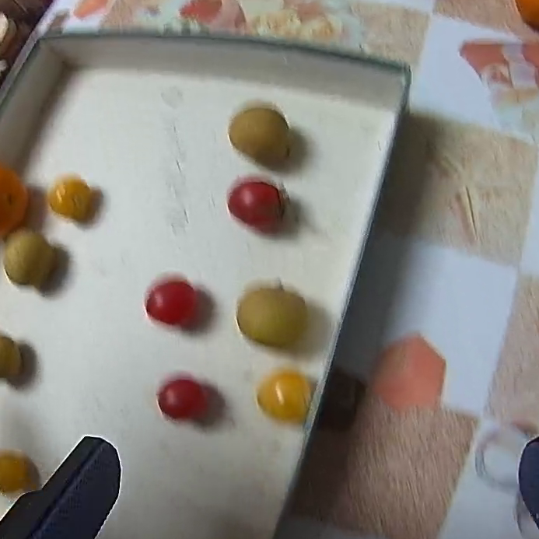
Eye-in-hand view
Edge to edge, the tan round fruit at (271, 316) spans 3 centimeters.
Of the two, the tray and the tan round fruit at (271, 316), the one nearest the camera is the tan round fruit.
